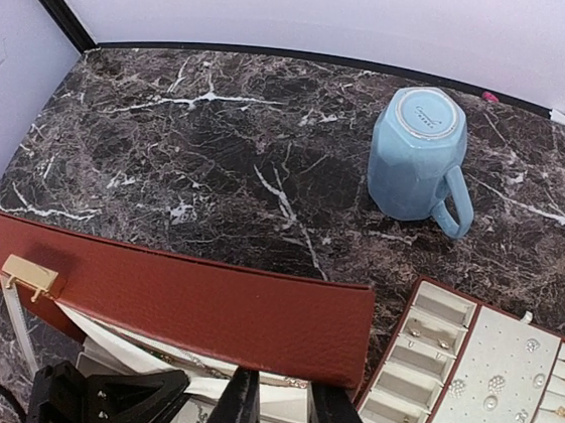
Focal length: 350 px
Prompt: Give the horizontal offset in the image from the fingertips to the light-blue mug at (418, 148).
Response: About 0.093 m right, I think.

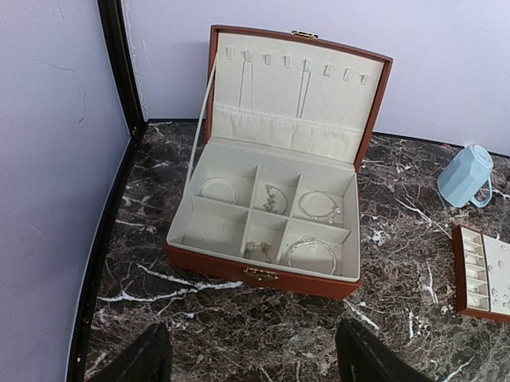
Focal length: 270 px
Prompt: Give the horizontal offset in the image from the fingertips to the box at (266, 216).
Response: About 0.020 m right, I think.

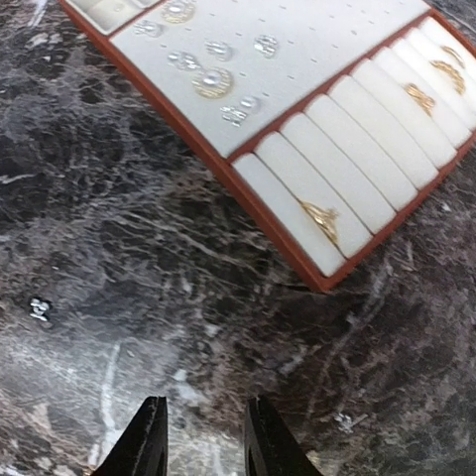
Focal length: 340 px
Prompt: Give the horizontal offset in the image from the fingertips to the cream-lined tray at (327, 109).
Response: About 0.049 m right, I think.

